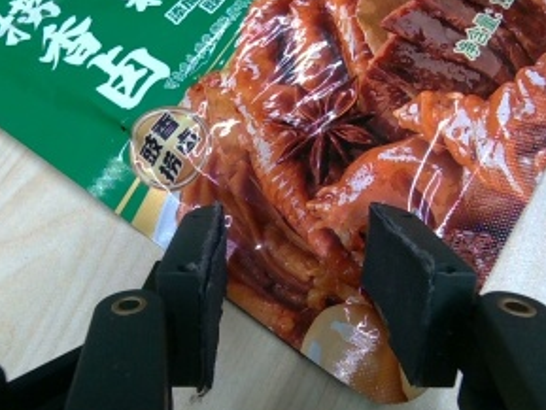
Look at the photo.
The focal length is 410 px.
Q: Estimate how far pixel column 431, row 203 lies from pixel column 161, row 203 in the physical scene. In inches, please. Format: JSON
A: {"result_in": 2.9}
Q: Estimate how far pixel column 187, row 312 lies from pixel column 237, row 210 in the physical scene. In inches, please. Format: JSON
A: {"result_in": 1.4}
Q: Estimate how far pixel column 390, row 297 lies from pixel column 444, row 223 in the physical scene. In inches, please. Format: JSON
A: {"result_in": 1.0}
Q: Estimate the camera's range to pixel column 161, row 203. In inches, please. Format: JSON
A: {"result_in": 4.8}
